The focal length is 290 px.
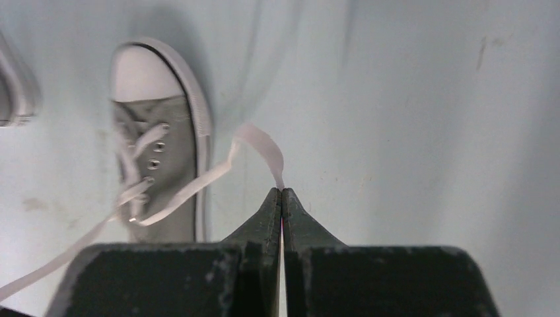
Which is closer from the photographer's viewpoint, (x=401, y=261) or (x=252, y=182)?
(x=401, y=261)

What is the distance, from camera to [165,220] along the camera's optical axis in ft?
0.844

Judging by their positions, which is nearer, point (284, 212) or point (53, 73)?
point (284, 212)

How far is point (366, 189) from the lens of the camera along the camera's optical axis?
0.265 meters

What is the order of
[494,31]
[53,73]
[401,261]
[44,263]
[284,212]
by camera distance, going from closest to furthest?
[401,261] < [284,212] < [494,31] < [53,73] < [44,263]

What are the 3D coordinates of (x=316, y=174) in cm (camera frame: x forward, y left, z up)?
(27.2, -3.3, -1.4)

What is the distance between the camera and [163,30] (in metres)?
0.282

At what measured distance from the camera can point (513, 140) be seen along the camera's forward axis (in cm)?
23.4

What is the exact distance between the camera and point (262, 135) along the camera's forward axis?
277mm

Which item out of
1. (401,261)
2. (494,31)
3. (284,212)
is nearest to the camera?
(401,261)

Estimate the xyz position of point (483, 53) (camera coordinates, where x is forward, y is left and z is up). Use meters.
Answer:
(0.228, -0.164, 0.085)

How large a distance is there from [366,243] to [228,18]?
0.251 m

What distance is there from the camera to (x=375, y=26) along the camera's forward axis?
0.242 m

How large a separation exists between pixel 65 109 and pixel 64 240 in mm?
164

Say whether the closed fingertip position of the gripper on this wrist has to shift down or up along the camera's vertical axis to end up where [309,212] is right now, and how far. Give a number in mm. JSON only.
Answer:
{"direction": "down", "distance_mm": 35}

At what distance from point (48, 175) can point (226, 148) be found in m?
0.235

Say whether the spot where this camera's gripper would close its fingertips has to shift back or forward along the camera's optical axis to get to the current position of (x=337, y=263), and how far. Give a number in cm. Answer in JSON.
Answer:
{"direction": "back", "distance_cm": 11.7}

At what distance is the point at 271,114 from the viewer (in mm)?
272

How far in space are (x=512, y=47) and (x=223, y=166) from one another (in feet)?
0.878

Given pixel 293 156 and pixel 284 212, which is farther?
pixel 293 156

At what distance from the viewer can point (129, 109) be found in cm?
25.3

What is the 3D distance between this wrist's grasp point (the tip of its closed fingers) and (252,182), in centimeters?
14.1

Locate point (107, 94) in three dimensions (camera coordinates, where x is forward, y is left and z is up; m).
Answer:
(0.307, 0.191, 0.070)

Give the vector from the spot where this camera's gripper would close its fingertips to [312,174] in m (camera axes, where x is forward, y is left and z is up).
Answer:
(0.124, -0.029, 0.003)

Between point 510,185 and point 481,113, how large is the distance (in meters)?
0.067

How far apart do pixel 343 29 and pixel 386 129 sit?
9.6 centimetres

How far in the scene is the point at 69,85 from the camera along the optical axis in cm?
31.5
